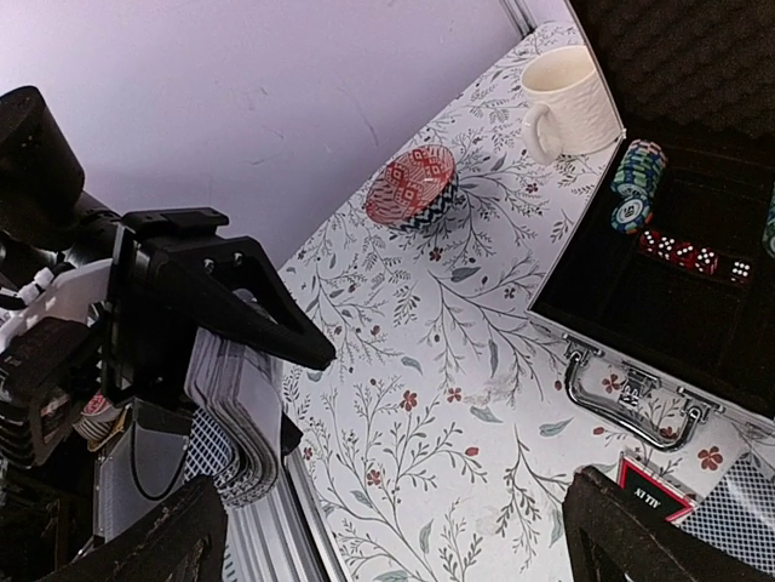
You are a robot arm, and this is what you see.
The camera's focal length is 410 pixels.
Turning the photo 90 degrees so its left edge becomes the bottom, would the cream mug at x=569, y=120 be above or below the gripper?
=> Above.
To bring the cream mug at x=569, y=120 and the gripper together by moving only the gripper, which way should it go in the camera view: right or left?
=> Right.
